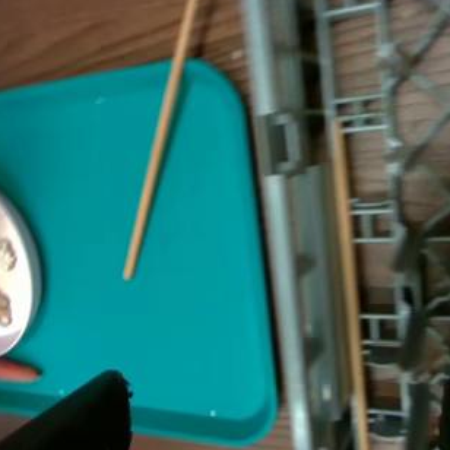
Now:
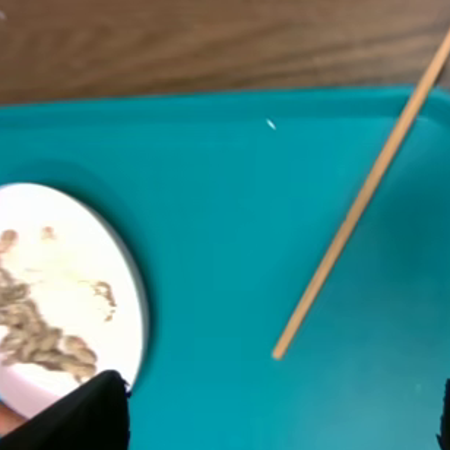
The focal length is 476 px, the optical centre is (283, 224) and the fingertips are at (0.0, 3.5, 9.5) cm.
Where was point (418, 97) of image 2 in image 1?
[176, 64]
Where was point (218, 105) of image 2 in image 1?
[62, 90]
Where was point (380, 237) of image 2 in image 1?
[181, 177]
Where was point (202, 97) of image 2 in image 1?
[48, 85]
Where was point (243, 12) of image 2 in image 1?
[70, 18]
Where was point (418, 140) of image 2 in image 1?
[195, 100]
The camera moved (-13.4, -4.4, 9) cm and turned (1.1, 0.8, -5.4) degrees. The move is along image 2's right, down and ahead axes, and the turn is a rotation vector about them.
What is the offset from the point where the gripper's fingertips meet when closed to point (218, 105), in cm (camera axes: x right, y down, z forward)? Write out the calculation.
In image 1: (62, 90)
Lens distortion: small
Without the rotation = (62, 90) rotated by (-1.1, -0.8, 5.4) degrees = (68, 78)
Shift in x = 68 - 218 = -150 px
Pixels from centre = 68 - 283 = -215 px
Depth = (focal length * move right - pixels from centre * move ahead) / shift = (476 * (-13.4) - (-215) * 9) / (-150) = (-6378.4 - (-1935)) / (-150) = -4443.4 / (-150) = 29.6 cm
Right of the camera = (x - centre x) * depth / focal length = (218 - 283) * 29.6 / 476 = -4.0 cm
Down from the camera = (y - centre y) * depth / focal length = (105 - 224) * 29.6 / 476 = -7.4 cm
From the fingertips = (right, down, depth) - fingertips = (-4.0, -7.4, 29.6) - (0.0, 3.5, 9.5) = (-4.0, -10.9, 20.1) cm
Between the fingers? no
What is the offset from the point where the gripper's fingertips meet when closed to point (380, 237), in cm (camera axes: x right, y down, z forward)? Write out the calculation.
In image 1: (181, 177)
Lens distortion: small
Without the rotation = (181, 177) rotated by (-1.1, -0.8, 5.4) degrees = (179, 176)
Shift in x = 179 - 380 = -201 px
Pixels from centre = 179 - 283 = -104 px
Depth = (focal length * move right - pixels from centre * move ahead) / shift = (476 * (-13.4) - (-104) * 9) / (-201) = (-6378.4 - (-936)) / (-201) = -5442.4 / (-201) = 27.1 cm
Right of the camera = (x - centre x) * depth / focal length = (380 - 283) * 27.1 / 476 = 5.5 cm
Down from the camera = (y - centre y) * depth / focal length = (237 - 224) * 27.1 / 476 = 0.7 cm
From the fingertips = (right, down, depth) - fingertips = (5.5, 0.7, 27.1) - (0.0, 3.5, 9.5) = (5.5, -2.8, 17.6) cm
Between the fingers? no
